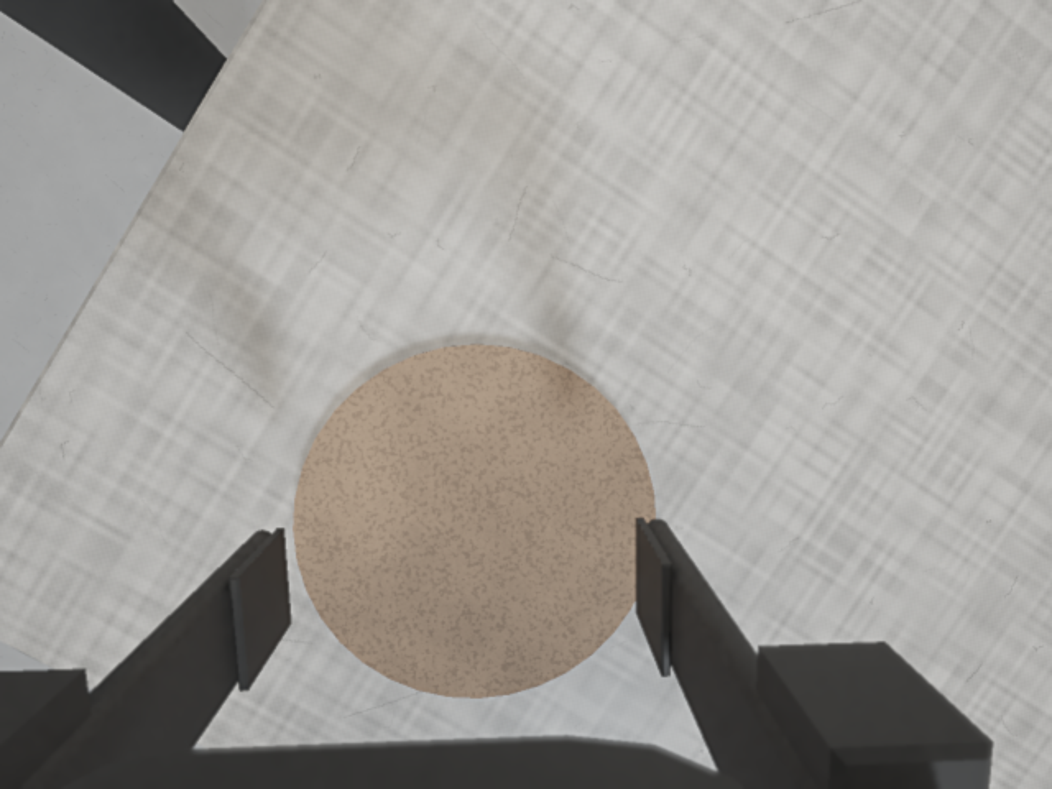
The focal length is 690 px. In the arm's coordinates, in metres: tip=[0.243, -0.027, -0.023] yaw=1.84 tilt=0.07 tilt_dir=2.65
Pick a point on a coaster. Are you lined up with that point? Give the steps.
Coaster: pixel (472, 521)
Spot straight below the gripper: (465, 509)
Offset right in the picture ~ 0.001 m
Offset up in the picture ~ -0.003 m
Picture right, in the arm's axes = (cos(yaw), sin(yaw)) = (cos(1.84), sin(1.84)) = (-0.266, 0.964)
Picture up, in the arm's axes = (-sin(yaw), cos(yaw)) = (-0.964, -0.266)
Move = offset right * picture right + offset up * picture up = 0.001 * (-0.266, 0.964) + (-0.003) * (-0.964, -0.266) = (0.003, 0.002) m
Goal = tip + move = (0.243, -0.027) + (0.003, 0.002) = (0.246, -0.025) m
Distance to move = sqrt(0.003**2 + 0.002**2) = 0.004 m
Lined up (within 0.02 m)? 0.004 < 0.02, so yes
